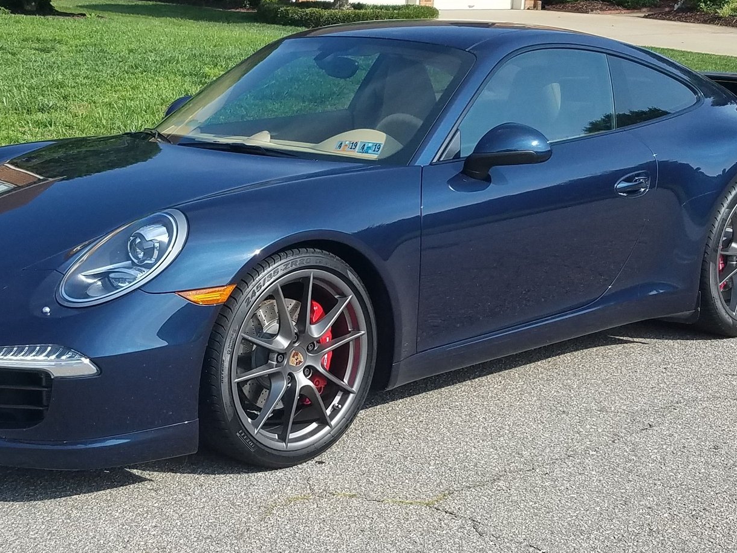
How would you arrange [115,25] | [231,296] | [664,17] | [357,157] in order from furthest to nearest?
[664,17] > [115,25] > [357,157] > [231,296]

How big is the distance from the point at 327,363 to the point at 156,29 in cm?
1227

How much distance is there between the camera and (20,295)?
11.8 feet

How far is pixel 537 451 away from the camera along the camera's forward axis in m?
4.29

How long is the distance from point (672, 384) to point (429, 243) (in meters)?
1.41

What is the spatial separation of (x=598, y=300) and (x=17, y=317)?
244cm

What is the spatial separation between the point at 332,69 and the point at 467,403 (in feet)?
4.78

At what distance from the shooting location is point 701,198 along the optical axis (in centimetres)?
532

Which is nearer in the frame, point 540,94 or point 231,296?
point 231,296

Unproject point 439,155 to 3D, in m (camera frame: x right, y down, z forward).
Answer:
(0.26, -0.44, 4.44)

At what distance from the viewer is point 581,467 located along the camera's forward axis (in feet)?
13.7

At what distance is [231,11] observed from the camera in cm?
2439

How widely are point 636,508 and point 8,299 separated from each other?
2035mm

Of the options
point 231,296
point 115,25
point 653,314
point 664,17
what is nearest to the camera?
point 231,296

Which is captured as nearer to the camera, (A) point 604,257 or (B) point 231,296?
(B) point 231,296

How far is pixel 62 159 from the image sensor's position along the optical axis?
15.2 feet

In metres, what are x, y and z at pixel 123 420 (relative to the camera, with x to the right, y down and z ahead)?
(-0.72, 0.43, 3.59)

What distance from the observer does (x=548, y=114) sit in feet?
16.1

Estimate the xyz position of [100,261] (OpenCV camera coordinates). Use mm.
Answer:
(-820, -47, 3703)

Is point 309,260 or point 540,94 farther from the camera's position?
point 540,94

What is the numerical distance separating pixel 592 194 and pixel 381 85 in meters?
0.93

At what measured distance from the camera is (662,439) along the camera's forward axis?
14.6 ft

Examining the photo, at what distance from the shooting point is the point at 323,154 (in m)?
4.49
